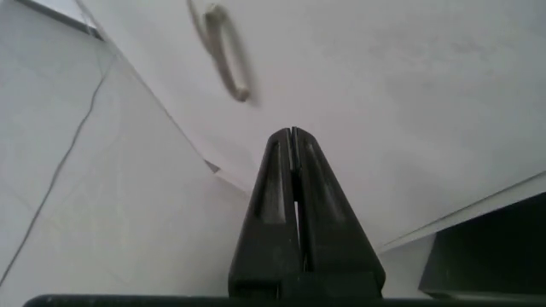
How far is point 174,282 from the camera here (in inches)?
35.71

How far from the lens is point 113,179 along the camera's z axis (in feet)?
3.627

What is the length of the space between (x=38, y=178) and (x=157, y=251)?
66.8 centimetres

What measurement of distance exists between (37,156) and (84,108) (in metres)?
0.286

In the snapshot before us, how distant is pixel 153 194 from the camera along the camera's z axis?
1052 mm

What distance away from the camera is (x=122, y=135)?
1194 mm

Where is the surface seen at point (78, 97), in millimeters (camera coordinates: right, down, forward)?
(-917, -262, 1322)

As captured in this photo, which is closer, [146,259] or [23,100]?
[146,259]

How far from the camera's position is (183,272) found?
2.999 ft

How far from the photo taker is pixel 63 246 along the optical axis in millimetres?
1025

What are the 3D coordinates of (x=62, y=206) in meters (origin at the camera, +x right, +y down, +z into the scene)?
(-0.822, 0.217, 1.090)

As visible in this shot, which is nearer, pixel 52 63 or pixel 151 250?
pixel 151 250

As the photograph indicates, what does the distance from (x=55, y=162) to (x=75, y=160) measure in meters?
0.099

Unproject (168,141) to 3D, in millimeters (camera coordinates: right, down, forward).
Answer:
(-419, -42, 1141)

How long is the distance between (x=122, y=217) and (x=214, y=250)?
0.385m

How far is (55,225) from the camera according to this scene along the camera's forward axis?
106.4cm

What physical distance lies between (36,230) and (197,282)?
0.706 metres

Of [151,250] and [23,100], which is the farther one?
[23,100]

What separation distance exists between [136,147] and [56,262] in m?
0.499

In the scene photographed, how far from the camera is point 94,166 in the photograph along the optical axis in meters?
1.149

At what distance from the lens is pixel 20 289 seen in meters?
0.987
